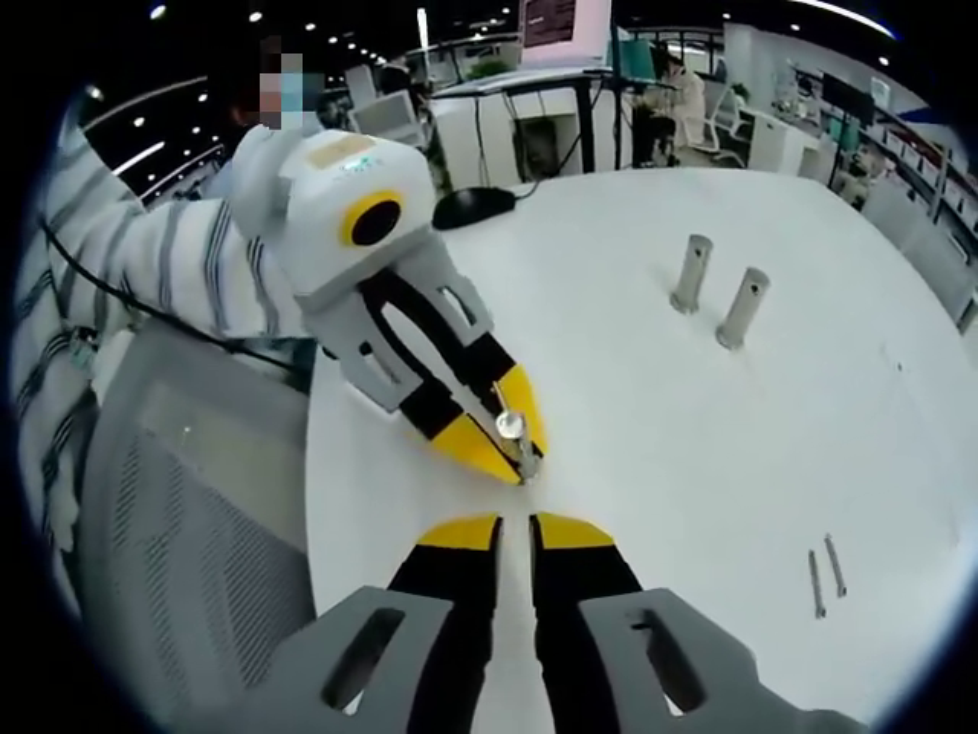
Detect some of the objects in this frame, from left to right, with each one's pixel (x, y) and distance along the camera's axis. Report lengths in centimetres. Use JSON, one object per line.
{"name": "white office chair", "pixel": [391, 116], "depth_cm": 167.7}
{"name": "black computer mouse", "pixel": [466, 207], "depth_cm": 36.0}
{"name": "metal cylinder", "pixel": [683, 298], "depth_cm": 22.9}
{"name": "metal cylinder", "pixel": [755, 283], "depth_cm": 16.0}

